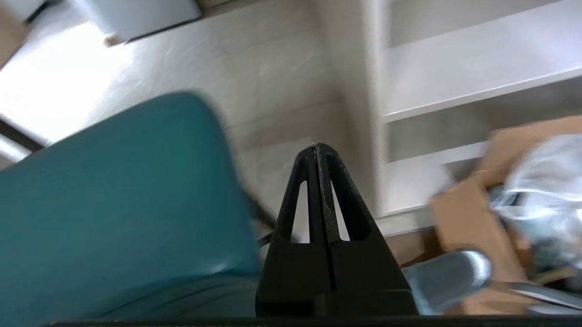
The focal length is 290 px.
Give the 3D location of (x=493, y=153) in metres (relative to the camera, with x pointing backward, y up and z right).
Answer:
(-0.580, 0.028, 0.394)

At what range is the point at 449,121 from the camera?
0.870 metres

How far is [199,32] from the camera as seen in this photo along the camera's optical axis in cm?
195.0

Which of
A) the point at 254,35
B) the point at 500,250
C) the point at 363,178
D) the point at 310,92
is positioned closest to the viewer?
the point at 500,250

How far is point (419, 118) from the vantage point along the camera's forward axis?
0.901m

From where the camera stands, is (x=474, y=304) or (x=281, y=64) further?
(x=281, y=64)

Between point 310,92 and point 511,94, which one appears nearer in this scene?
point 511,94

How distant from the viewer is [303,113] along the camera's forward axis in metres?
1.224

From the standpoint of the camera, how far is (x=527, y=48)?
487 millimetres

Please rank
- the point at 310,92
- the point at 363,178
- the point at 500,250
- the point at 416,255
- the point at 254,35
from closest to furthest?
the point at 500,250 → the point at 416,255 → the point at 363,178 → the point at 310,92 → the point at 254,35

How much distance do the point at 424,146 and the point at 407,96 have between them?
1.313ft

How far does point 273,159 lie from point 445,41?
2.314 ft

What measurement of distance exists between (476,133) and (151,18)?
2071mm

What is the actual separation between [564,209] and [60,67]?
2931 millimetres

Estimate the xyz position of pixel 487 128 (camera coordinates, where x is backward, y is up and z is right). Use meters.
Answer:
(-0.818, 0.109, 0.539)

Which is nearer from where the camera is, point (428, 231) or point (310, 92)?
point (428, 231)

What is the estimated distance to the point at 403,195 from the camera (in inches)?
30.07

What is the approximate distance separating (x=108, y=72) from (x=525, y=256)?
232.2 cm

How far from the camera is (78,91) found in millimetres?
1890

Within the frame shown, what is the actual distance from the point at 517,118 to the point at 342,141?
0.519m

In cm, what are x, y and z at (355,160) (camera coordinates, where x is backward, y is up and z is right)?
(-101.6, 2.4, 21.1)

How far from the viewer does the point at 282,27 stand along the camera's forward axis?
1.701 metres

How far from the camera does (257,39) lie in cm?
169.5
